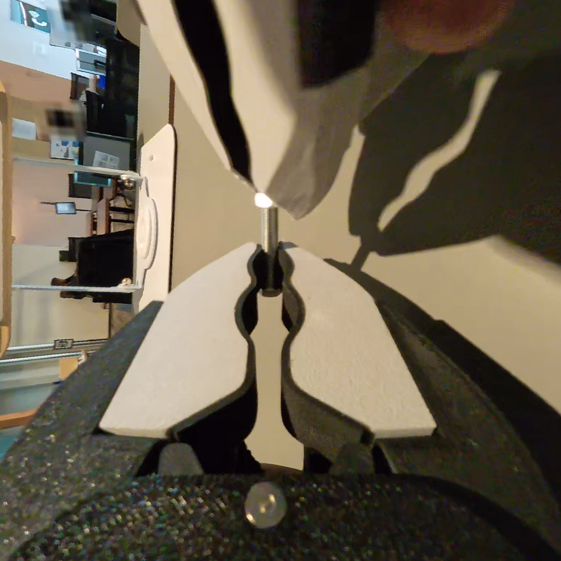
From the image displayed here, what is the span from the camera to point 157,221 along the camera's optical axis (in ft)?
1.210

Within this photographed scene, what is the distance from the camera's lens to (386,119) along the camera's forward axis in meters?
0.127

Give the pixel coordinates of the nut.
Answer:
(261, 198)

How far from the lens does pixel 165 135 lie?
34.8cm

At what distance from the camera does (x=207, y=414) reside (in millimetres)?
66

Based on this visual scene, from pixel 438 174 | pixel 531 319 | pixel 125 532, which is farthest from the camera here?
pixel 438 174

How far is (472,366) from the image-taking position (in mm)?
102

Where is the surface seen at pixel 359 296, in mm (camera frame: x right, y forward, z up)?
(23, 101, -4)

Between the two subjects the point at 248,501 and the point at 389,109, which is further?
the point at 389,109

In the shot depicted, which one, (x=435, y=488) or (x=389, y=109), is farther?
(x=389, y=109)

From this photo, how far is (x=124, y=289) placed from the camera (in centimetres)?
40.9

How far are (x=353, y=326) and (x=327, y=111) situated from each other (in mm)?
53

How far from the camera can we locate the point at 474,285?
0.102 m

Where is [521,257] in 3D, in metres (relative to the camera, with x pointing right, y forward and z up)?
(0.064, 0.092, 0.006)

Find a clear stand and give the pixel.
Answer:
[157, 205]

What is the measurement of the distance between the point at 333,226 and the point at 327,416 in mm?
98

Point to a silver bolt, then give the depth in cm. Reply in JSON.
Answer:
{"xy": [268, 228], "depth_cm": 12.2}

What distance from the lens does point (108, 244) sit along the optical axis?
278.4 cm

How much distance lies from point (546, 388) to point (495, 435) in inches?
1.34

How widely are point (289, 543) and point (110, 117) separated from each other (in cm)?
260.9
